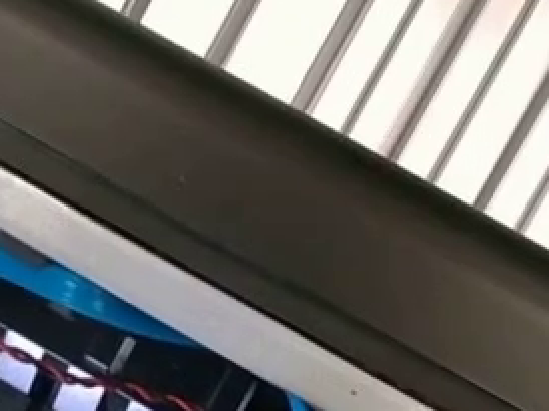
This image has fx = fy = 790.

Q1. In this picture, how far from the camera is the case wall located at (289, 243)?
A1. 14.9 cm

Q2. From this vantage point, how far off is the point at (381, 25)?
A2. 33.2 cm

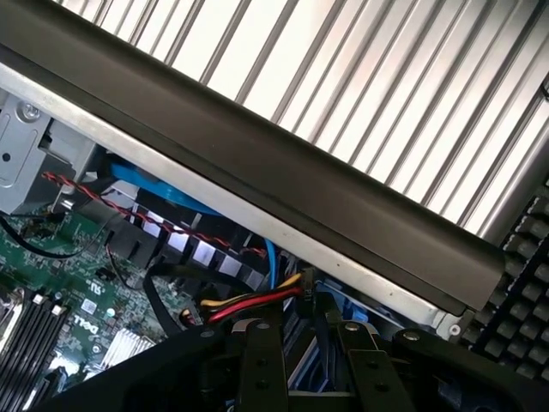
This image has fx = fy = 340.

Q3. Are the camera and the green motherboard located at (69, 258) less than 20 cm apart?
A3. No

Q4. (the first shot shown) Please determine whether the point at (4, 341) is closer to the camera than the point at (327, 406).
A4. No

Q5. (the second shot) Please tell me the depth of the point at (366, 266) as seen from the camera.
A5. 15.5 cm

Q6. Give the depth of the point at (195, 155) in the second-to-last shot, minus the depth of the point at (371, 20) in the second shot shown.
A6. -16.4 cm

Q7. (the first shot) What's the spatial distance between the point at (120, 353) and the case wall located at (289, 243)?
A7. 8.4 cm

